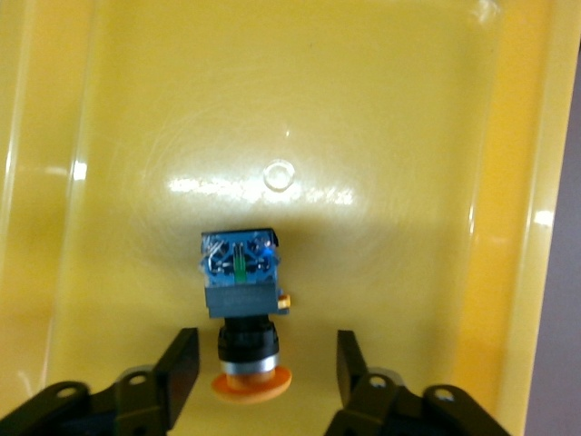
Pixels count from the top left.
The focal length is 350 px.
Query: Depth order question: does the point at (173, 305) come after the yellow-capped button at (241, 292) going away from the camera?
Result: yep
Query: Please report the distance between the lens and the point at (528, 116). [cm] Just the number.
Result: 17.2
Query: Need depth of the point at (4, 279) from the camera. [cm] Just the number.
Result: 16.0
Query: What distance separates the point at (432, 224) from the camera (cm)? Just the number.
Result: 19.1
Query: What's the range from the camera to the point at (272, 170) (cm)? Just the number.
Result: 18.6
Query: How far is the yellow-capped button at (241, 292) away from the point at (4, 279) (cm)? Just the number.
Result: 10.9
Query: I'm wondering how far the point at (547, 339) is from the point at (173, 305). [cm] Just the number.
Result: 20.6
